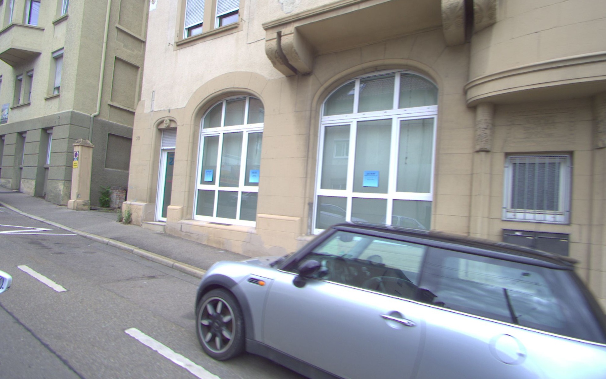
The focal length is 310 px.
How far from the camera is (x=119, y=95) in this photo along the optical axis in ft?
45.0

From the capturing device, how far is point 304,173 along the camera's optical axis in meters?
6.50

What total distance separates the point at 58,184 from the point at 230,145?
8455 mm

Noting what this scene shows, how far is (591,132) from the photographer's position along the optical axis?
4218mm

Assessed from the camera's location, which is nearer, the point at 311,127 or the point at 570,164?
the point at 570,164

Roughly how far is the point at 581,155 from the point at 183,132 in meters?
8.39

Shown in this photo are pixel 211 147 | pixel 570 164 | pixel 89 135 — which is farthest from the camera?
pixel 89 135

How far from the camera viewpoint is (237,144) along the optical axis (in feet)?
27.1

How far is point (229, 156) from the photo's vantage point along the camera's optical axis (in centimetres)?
840

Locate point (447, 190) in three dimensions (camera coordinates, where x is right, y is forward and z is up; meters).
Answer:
(2.32, 5.06, 0.11)

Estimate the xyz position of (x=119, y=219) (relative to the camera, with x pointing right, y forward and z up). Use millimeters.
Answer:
(-5676, 9576, -627)

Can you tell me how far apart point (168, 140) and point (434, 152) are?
24.5 ft

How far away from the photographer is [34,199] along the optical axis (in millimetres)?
12496

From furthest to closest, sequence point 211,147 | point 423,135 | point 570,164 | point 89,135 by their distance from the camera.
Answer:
point 89,135, point 211,147, point 423,135, point 570,164

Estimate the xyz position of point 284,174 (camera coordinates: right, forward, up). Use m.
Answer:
(-0.42, 6.74, 0.49)

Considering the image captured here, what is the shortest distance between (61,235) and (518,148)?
377 inches

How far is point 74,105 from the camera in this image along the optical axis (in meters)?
12.2

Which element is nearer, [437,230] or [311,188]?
[437,230]

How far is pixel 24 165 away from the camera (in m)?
14.0

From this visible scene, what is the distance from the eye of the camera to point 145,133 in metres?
9.49

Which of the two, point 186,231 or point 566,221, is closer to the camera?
point 566,221

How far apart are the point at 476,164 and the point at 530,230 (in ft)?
3.81

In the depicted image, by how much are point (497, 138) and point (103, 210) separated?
43.6ft
